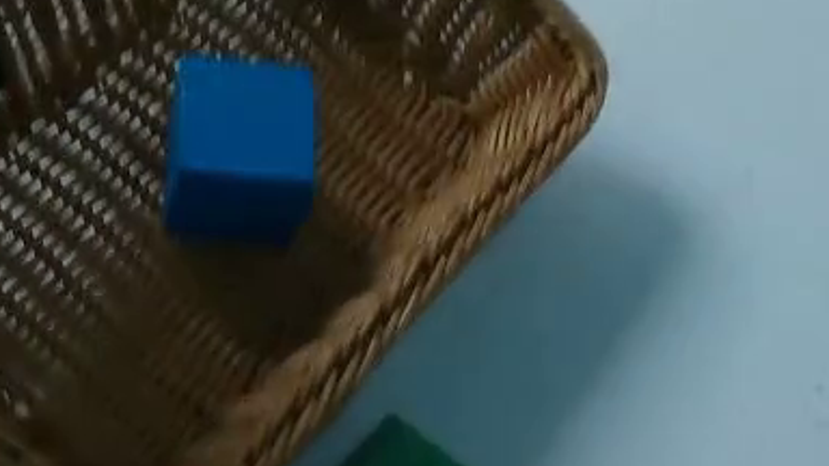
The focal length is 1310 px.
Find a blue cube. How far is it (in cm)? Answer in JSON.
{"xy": [242, 145], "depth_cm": 50.4}
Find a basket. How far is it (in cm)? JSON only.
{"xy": [560, 59], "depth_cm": 52.1}
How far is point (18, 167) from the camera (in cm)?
56.3
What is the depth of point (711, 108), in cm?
58.5
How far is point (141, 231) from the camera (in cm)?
55.2
